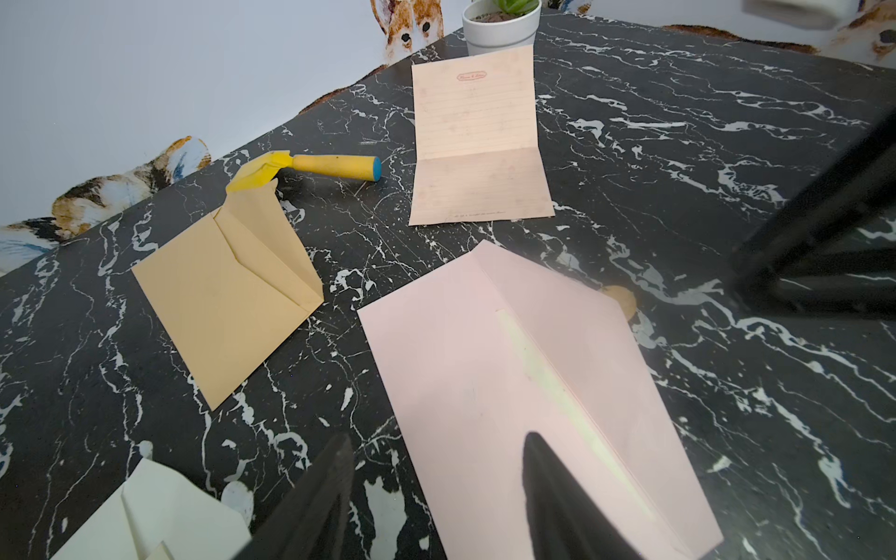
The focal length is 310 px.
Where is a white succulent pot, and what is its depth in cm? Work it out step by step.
Location: (490, 38)
Endpoints: (463, 27), (537, 27)
Apparent span = 537 - 463 = 74 px
Actual span ≈ 8.4 cm
Depth = focal length * actual span / apparent span = 310 * 8.4 / 74 = 35.2 cm
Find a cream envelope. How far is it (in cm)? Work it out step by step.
Location: (231, 286)
Endpoints: (167, 331), (305, 252)
Apparent span = sqrt((305 - 167)^2 + (331 - 252)^2) = 159 px
Actual span ≈ 14.3 cm
Depth = focal length * actual span / apparent span = 310 * 14.3 / 159 = 27.9 cm
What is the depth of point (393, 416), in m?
0.212
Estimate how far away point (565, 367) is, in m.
0.212
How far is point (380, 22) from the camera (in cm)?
52.0
